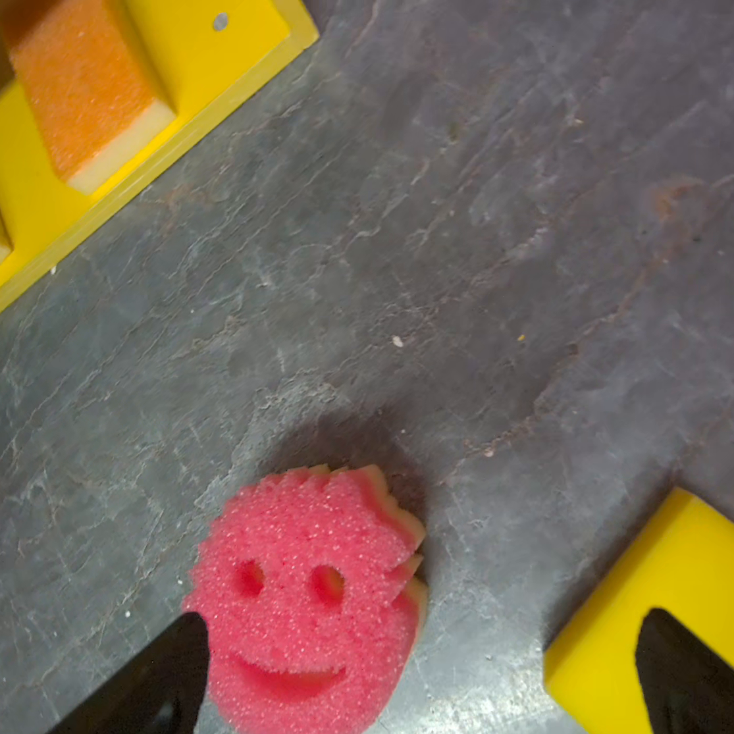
[request] The orange sponge at (76, 51), relative to the gripper: left side or right side?
[reply] left
[request] What lateral correction lines the TCP up with the round red smiley sponge at (308, 596)? Report lengths in cm. Round it.
[reply] 4 left
[request] How far do I shift left or right to line up with the yellow sponge at (694, 569)? Report lengths in cm. Round it.
[reply] 9 right
[request] How far does the hand have to reach forward to get level with the round red smiley sponge at (308, 596)? Report lengths in cm. Round it. Number only.
[reply] 6
[request] In this picture, how far from the camera is the orange sponge at (76, 51)? Report lengths in cm. Round it. Number only.
[reply] 24
[request] Moving forward 7 cm along where it's aimed, does the hand stay short of the yellow sponge at (694, 569)? True or false?
[reply] false
